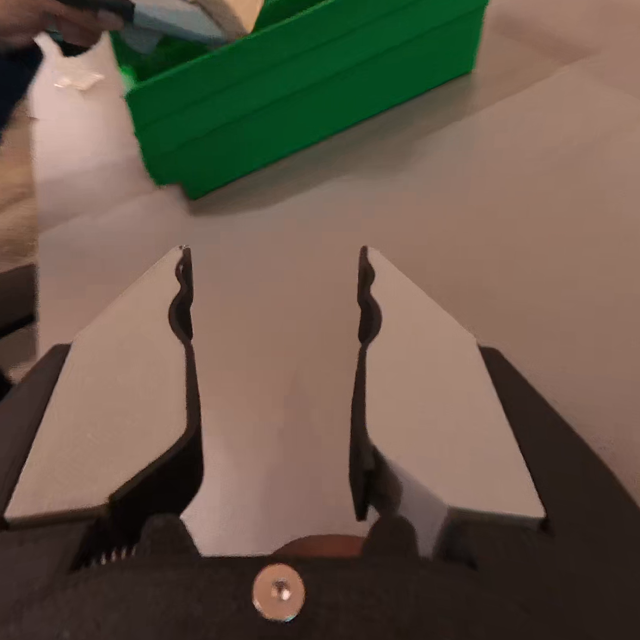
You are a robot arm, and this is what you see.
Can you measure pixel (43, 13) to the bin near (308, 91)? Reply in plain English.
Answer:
~0.198 m
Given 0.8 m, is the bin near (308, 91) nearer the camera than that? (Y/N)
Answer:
Y.
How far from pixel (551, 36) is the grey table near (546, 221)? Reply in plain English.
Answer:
Just about 0.220 m.
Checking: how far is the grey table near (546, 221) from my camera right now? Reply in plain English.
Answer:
The depth is 0.269 m.
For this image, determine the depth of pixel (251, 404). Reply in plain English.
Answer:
Around 0.237 m.
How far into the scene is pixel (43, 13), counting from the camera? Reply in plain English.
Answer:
Its depth is about 0.279 m.
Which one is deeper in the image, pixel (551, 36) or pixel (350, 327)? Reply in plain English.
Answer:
That's pixel (551, 36).
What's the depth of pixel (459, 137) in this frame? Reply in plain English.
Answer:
It's roughly 0.327 m from the lens.
